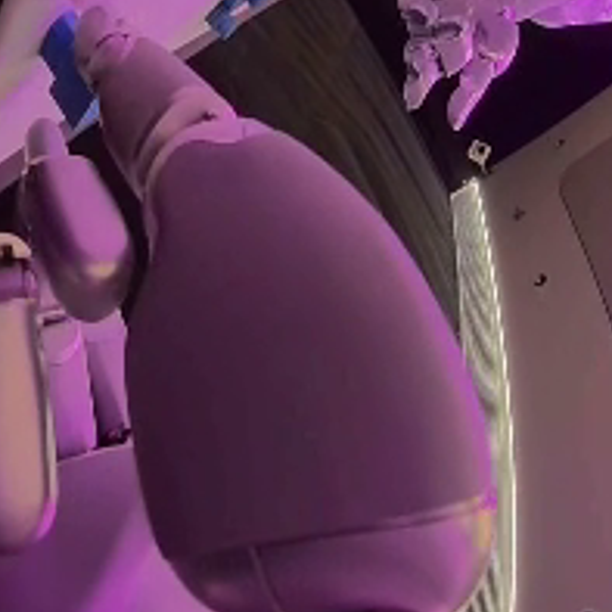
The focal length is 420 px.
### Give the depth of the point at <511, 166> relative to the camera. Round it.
9 feet.

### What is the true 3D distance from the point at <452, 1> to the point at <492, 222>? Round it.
8 feet.

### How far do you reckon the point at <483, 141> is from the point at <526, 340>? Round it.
4 feet.

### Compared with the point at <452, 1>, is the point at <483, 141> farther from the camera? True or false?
True.

